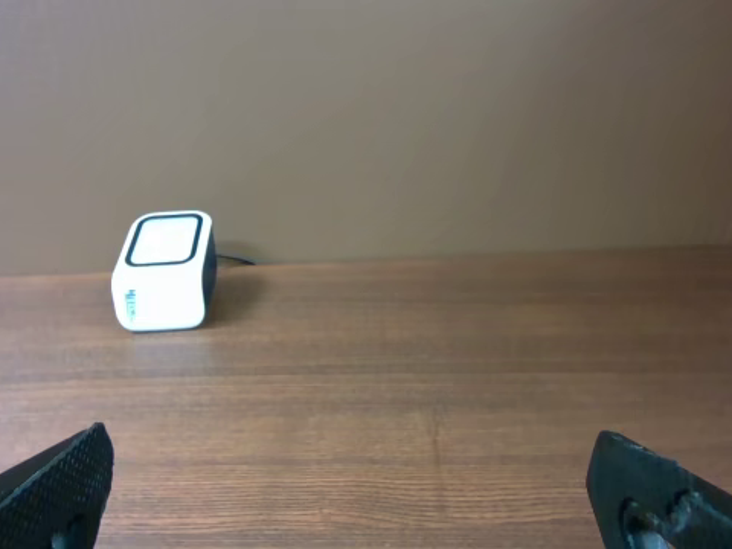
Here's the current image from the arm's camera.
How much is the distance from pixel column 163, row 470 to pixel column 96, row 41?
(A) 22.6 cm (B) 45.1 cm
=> (B) 45.1 cm
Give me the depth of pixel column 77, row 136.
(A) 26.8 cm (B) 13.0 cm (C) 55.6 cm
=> (C) 55.6 cm
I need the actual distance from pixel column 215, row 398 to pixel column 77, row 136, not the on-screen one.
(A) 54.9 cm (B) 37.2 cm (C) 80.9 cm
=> (B) 37.2 cm
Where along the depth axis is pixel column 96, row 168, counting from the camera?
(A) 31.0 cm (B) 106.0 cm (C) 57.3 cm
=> (C) 57.3 cm
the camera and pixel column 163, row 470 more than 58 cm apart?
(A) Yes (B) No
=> (B) No
